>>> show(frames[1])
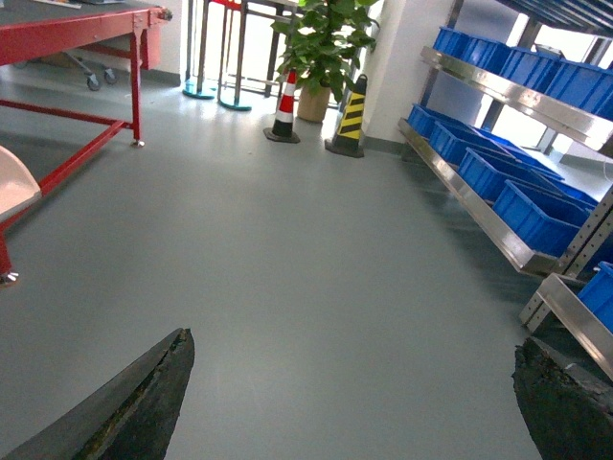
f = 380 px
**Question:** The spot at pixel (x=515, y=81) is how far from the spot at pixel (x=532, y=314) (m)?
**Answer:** 1.19

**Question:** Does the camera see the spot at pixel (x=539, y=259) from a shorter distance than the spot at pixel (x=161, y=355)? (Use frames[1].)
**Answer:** no

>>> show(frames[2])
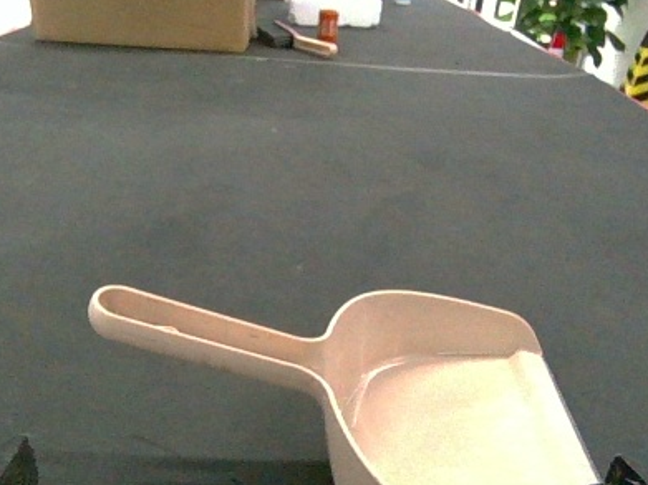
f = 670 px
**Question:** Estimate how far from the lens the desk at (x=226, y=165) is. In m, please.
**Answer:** 0.82

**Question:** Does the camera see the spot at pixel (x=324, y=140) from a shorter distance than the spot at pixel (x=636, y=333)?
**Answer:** no

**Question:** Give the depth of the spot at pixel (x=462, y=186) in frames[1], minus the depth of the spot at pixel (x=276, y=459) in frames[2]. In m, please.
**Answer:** 1.92

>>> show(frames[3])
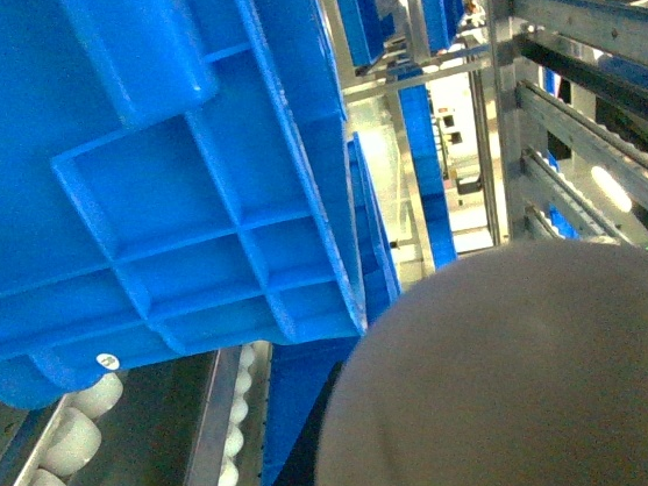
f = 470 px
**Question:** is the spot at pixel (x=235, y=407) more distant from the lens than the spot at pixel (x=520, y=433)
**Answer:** yes

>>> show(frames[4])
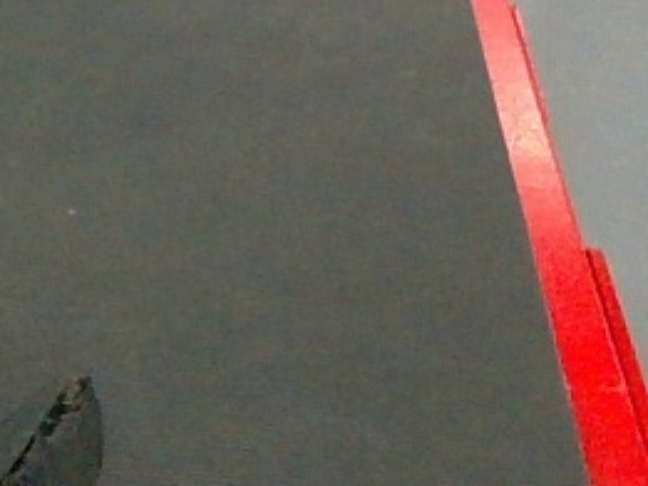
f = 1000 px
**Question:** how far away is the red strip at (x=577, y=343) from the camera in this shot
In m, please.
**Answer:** 0.45

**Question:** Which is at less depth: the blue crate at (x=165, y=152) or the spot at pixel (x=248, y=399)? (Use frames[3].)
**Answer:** blue crate at (x=165, y=152)

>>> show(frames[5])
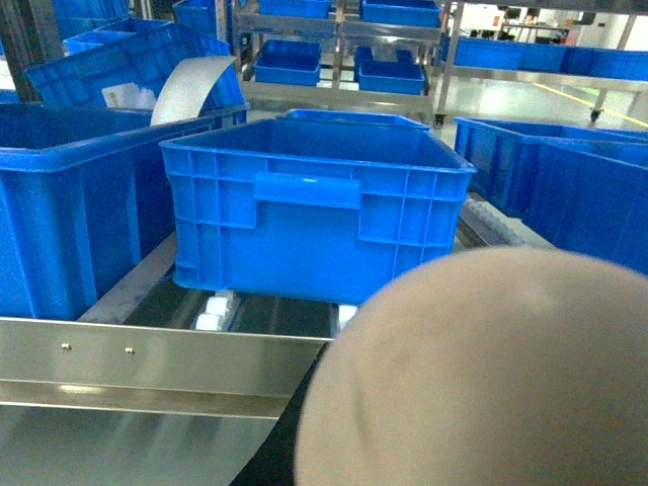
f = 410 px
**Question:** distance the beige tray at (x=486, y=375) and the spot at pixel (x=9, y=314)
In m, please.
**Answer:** 0.45

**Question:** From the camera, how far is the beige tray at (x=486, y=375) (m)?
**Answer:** 0.06

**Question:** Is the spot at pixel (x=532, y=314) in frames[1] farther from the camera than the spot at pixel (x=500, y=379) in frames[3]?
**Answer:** yes

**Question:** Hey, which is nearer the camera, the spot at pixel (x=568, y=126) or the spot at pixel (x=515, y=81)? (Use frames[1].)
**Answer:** spot at pixel (x=568, y=126)

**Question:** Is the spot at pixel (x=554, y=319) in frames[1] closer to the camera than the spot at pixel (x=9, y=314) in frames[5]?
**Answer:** no

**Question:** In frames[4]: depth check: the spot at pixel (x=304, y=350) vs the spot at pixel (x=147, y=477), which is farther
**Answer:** spot at pixel (x=304, y=350)

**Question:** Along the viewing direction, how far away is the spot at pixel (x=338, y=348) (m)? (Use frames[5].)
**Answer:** 0.09

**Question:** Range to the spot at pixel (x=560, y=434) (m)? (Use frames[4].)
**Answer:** 0.40

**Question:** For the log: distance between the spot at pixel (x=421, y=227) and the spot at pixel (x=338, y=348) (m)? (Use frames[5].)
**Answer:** 0.34

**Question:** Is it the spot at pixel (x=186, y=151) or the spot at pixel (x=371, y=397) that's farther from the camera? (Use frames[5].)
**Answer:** spot at pixel (x=186, y=151)

